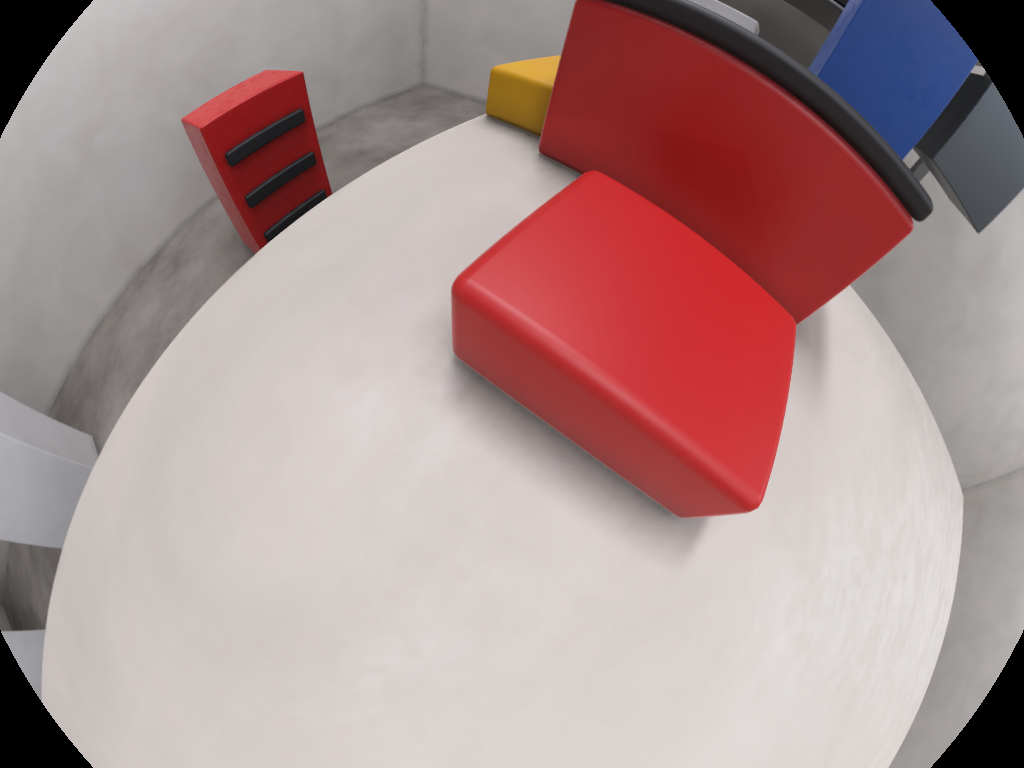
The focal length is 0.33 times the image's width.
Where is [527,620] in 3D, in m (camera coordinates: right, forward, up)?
(0.009, 0.171, -0.141)

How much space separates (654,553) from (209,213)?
243.6 centimetres

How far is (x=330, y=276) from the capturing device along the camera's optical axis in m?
0.237

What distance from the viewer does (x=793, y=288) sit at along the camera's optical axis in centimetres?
25.8

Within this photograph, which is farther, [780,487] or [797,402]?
[797,402]

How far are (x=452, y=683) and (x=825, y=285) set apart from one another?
0.449 meters

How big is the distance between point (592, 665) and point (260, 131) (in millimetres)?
1443

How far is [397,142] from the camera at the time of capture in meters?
1.618

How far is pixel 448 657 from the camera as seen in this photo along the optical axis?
0.509ft

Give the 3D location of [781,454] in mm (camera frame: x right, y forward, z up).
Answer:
(243, 238, -64)

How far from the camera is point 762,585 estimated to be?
0.192 meters

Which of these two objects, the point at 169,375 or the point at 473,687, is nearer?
the point at 473,687

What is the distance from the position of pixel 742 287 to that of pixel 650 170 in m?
0.169

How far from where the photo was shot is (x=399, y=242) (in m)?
0.258

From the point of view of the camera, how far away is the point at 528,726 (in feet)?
0.460

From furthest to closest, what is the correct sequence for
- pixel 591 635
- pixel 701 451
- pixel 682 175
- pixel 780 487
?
pixel 682 175
pixel 780 487
pixel 591 635
pixel 701 451

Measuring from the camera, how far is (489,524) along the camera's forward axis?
7.49 inches

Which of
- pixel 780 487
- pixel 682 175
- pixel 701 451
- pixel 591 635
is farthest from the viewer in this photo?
pixel 682 175

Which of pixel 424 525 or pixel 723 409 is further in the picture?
pixel 424 525

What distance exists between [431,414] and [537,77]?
39.1 cm

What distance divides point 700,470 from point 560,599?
4.48 inches

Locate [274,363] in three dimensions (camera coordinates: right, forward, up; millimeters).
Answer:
(-171, 205, 15)

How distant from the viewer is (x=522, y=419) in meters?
0.217
